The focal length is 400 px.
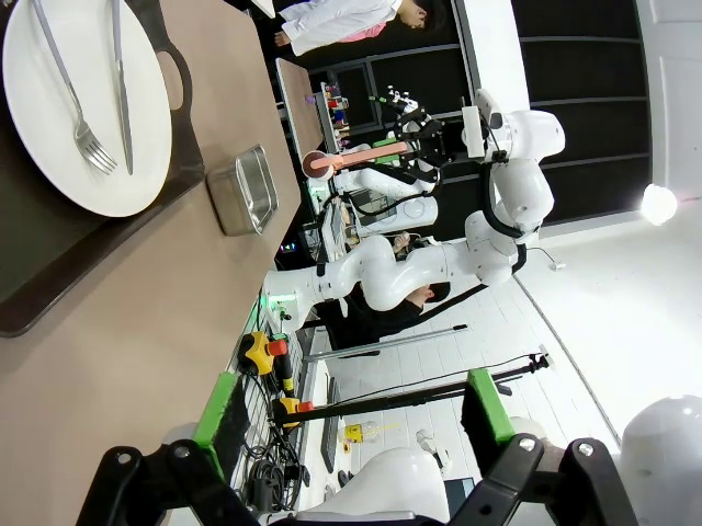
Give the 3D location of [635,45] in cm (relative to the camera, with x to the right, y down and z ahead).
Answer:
(374.7, -293.8, 366.0)

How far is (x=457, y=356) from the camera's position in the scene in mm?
3665

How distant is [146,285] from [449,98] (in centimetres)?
473.0

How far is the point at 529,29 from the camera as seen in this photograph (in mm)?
3777

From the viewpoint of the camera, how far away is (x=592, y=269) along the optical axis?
404.3 centimetres

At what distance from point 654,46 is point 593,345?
3.948 meters

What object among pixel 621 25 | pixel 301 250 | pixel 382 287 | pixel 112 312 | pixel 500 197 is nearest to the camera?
pixel 112 312

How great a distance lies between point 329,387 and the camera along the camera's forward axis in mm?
1512

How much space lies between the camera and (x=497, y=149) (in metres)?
0.610

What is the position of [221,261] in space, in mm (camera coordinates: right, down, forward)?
(-189, -12, 564)

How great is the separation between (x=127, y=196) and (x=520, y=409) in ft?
10.546

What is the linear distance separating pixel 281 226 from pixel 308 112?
1905 mm

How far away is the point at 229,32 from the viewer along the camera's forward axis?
762mm

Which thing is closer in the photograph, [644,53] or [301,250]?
[301,250]

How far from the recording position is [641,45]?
3.640m

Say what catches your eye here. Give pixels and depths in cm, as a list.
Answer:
- plate [49, 99]: 22.8 cm

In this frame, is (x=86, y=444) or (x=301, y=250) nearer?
(x=86, y=444)

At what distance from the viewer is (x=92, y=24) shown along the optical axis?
27.4cm
